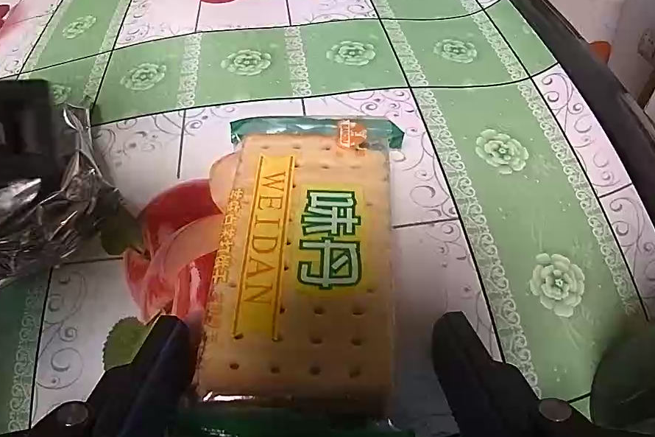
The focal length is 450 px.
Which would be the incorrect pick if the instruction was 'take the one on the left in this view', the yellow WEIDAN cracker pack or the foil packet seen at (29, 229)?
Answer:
The yellow WEIDAN cracker pack
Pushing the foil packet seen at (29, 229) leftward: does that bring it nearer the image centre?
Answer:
No
